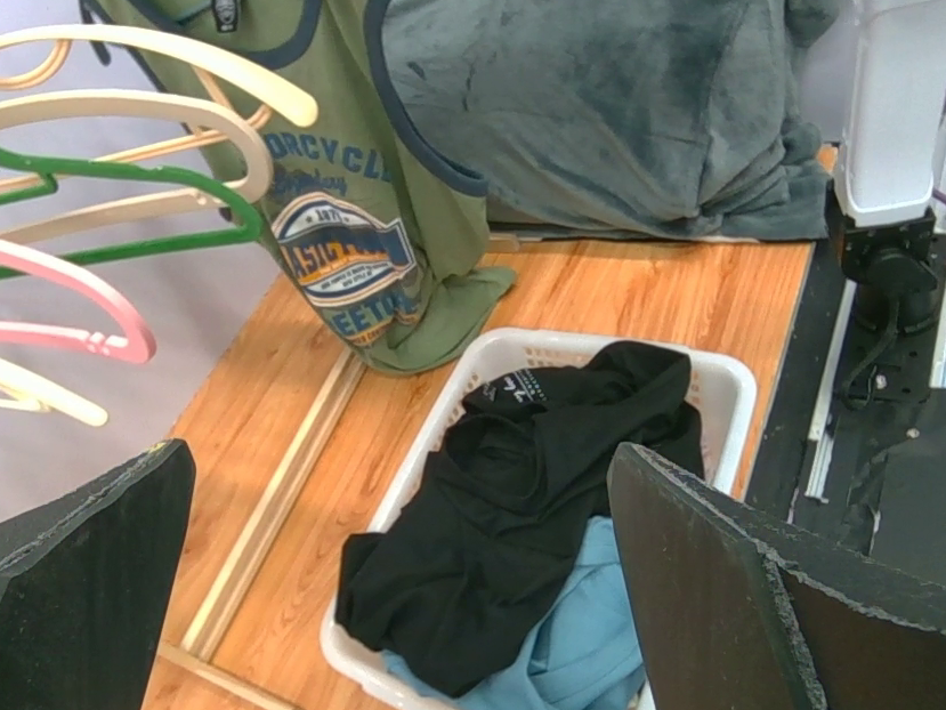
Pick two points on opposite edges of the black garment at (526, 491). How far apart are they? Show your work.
True size ≈ 33.3 cm
Opposite edges: (371, 648), (667, 350)
Size in pixels = √((667 − 371)² + (648 − 350)²) = 420 px
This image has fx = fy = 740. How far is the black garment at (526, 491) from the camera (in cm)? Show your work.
Distance = focal length × true size ÷ size in pixels = 740 × 33.3 ÷ 420 = 58.7 cm
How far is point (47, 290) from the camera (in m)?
0.835
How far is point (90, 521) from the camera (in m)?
0.100
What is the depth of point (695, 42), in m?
0.727
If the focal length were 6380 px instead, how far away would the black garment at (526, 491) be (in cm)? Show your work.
Distance = focal length × true size ÷ size in pixels = 6380 × 33.3 ÷ 420 = 505.8 cm
